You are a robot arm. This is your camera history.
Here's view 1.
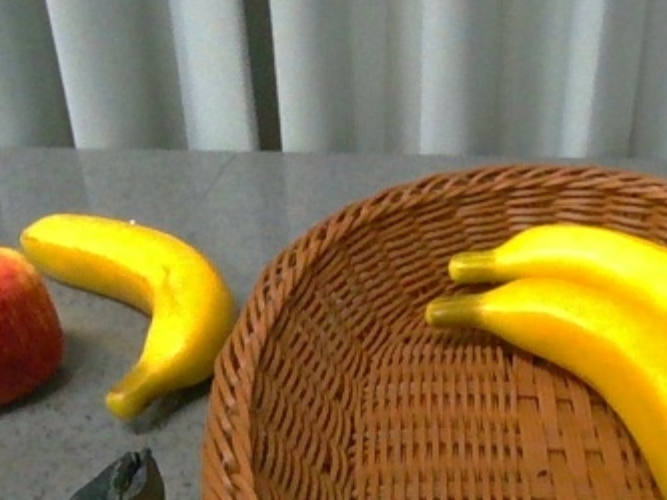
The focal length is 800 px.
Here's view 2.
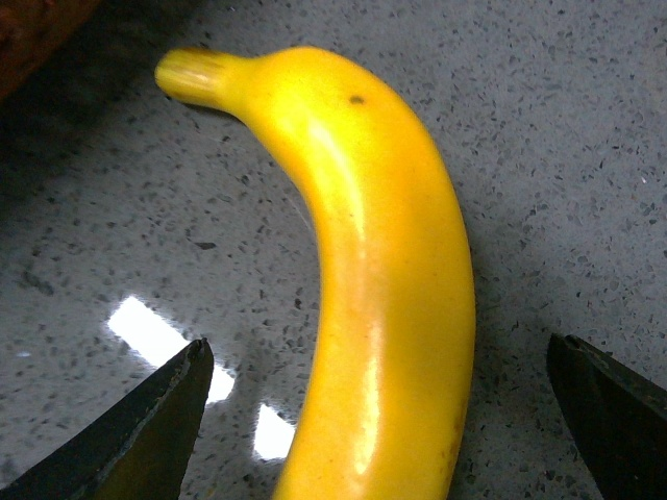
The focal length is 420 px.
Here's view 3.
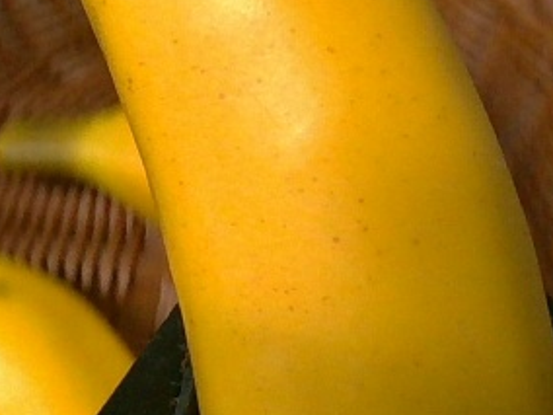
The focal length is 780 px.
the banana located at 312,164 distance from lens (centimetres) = 7
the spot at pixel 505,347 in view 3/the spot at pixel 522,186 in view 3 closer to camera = spot at pixel 505,347 in view 3
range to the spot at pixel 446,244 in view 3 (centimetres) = 7
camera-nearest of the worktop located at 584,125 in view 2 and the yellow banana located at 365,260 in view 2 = yellow banana
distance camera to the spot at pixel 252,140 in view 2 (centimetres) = 14
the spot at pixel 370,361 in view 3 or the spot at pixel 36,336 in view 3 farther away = spot at pixel 36,336 in view 3
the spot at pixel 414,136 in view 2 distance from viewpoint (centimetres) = 10
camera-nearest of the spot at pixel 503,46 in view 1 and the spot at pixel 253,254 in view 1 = spot at pixel 253,254 in view 1
